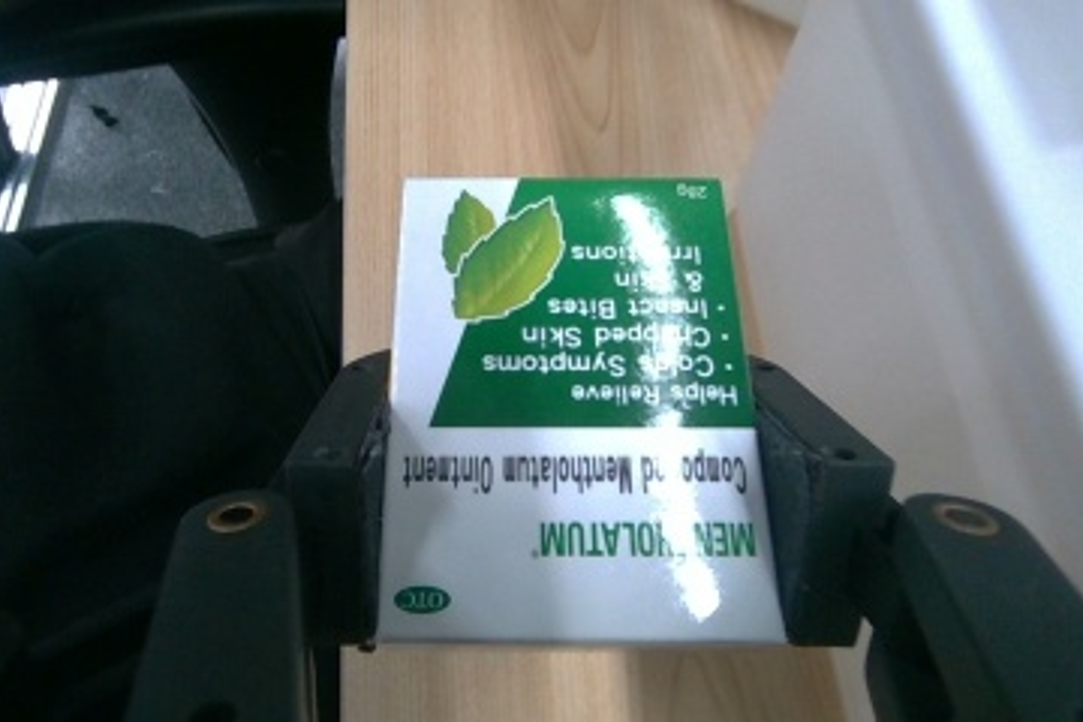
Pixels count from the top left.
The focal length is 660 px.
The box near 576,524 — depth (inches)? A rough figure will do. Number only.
3
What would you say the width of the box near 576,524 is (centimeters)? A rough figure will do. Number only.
5
